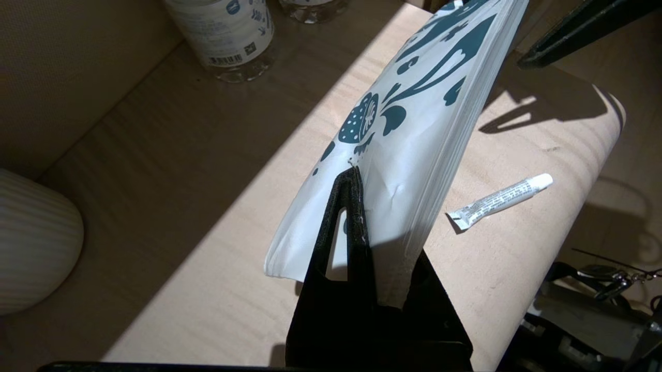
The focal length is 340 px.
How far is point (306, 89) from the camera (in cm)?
28.0
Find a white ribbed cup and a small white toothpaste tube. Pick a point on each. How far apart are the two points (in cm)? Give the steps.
White ribbed cup: pixel (40, 216), depth ~ 21.5 cm
Small white toothpaste tube: pixel (525, 189), depth ~ 22.5 cm
Offset across the image ~ 32.0 cm
Depth offset = 22.5 - 21.5 = 1.0 cm
Total distance = sqrt(offset across the image**2 + depth offset**2) = sqrt(32.0**2 + 1.0**2) = 32.0 cm
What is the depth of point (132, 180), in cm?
26.4
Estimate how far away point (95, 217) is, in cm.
25.5
